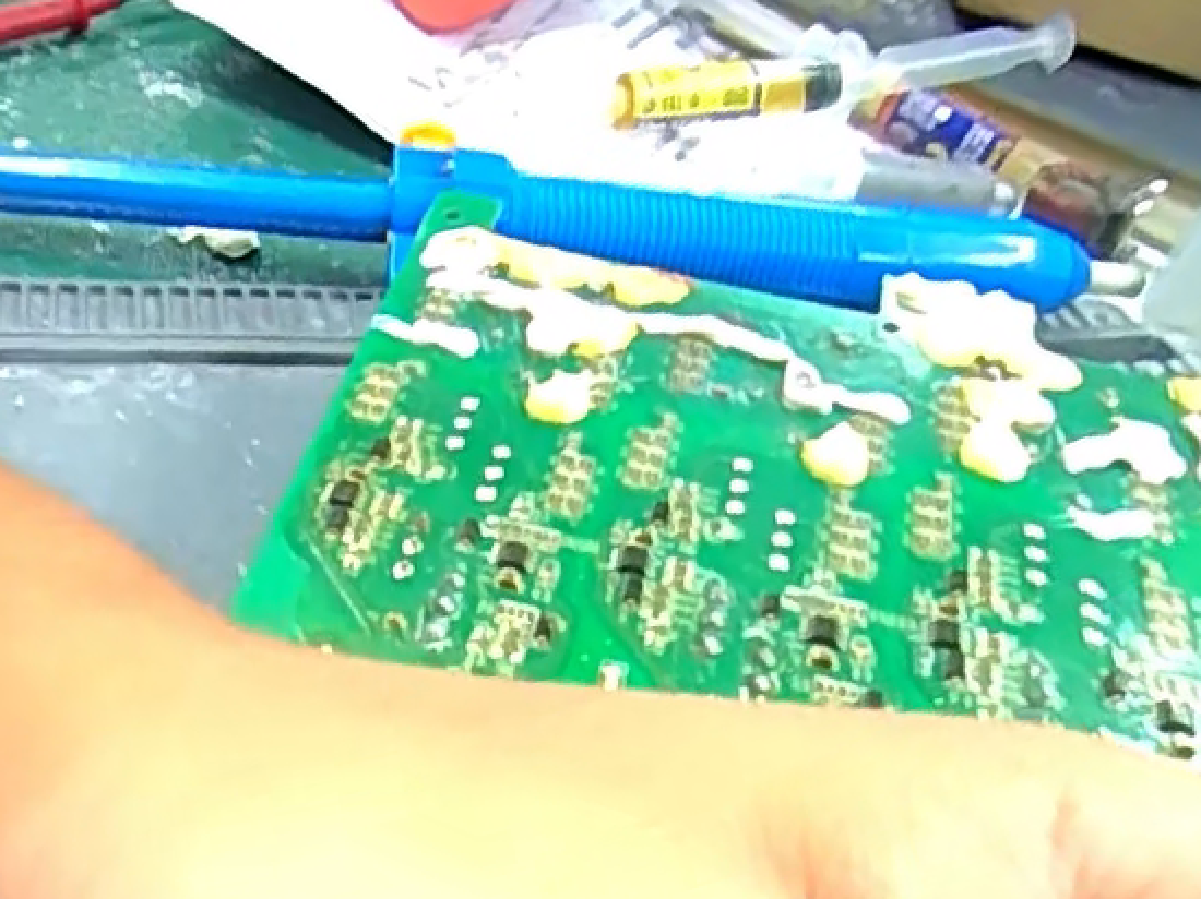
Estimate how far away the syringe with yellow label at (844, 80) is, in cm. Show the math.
Opposite edges: (611, 103), (1073, 50)
Physical span ≈ 14.6 cm
Span in pixels = √((1073 − 611)² + (103 − 50)²) = 465 px
Focal length ≈ 1280 px
Depth = focal length × physical span ÷ span in pixels = 1280 × 14.6 ÷ 465 = 40.2 cm
